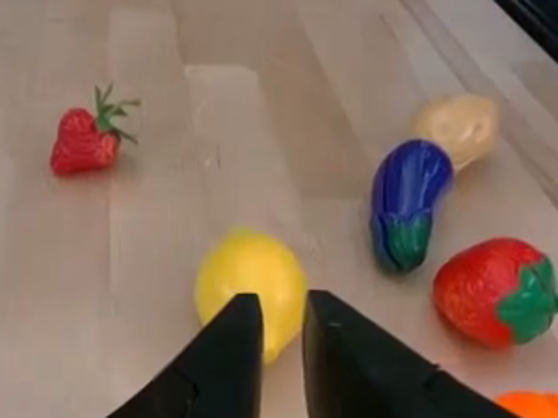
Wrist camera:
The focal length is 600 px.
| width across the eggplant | 29 millimeters |
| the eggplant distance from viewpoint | 280 millimeters |
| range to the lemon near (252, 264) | 219 millimeters |
